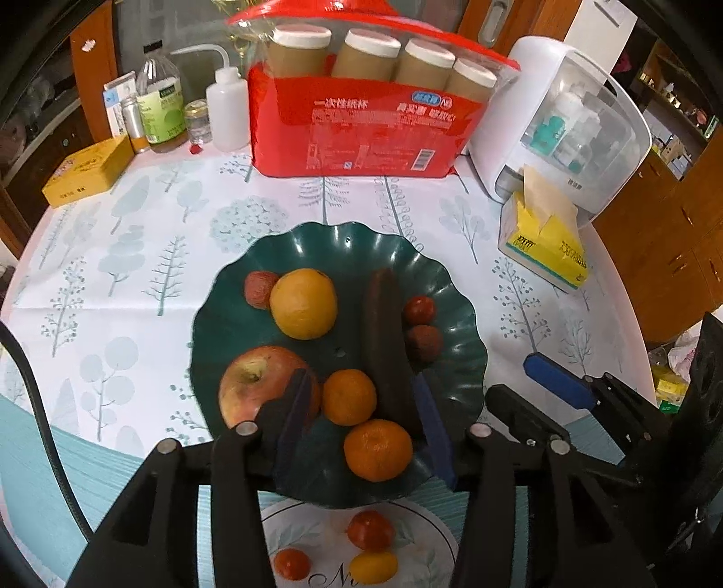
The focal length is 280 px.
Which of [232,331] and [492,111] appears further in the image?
[492,111]

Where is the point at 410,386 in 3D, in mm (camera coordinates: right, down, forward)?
(36, 57, 191)

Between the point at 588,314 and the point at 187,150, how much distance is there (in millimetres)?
668

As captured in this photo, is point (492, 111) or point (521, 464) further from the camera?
point (492, 111)

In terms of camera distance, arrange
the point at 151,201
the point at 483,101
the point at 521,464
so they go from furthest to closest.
1. the point at 151,201
2. the point at 483,101
3. the point at 521,464

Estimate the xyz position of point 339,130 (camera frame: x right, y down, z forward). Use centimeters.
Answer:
(-2.2, -19.0, 25.7)

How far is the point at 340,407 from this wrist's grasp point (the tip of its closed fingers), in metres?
0.06

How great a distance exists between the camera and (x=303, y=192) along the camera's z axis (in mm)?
310

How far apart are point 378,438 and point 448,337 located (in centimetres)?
11.6

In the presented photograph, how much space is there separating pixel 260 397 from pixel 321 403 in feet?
0.16

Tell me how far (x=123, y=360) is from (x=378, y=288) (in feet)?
0.80

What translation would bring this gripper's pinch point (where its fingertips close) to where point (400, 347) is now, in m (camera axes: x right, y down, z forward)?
(0.030, -0.005, 0.073)

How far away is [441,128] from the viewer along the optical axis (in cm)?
27.3

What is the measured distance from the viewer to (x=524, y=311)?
11.38 inches

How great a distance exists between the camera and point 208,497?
15.3 cm

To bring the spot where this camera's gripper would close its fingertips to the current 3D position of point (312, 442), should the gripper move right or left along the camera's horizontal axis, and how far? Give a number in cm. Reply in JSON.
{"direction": "left", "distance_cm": 3.5}

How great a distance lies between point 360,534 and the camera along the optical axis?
14.5 centimetres

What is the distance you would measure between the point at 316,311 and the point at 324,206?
162mm

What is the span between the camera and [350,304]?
0.24 m

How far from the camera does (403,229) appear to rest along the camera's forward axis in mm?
308

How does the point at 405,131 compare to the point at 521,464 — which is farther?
the point at 405,131

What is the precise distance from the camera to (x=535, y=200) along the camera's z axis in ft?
0.92

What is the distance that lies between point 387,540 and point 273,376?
0.472ft

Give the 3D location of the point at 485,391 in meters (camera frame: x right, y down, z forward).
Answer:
(0.118, 0.080, 0.235)

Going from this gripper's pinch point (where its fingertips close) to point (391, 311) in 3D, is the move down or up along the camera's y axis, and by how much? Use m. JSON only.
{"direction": "up", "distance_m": 0.031}

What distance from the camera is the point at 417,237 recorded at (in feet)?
1.01

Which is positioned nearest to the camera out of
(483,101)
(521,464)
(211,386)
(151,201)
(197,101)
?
(521,464)
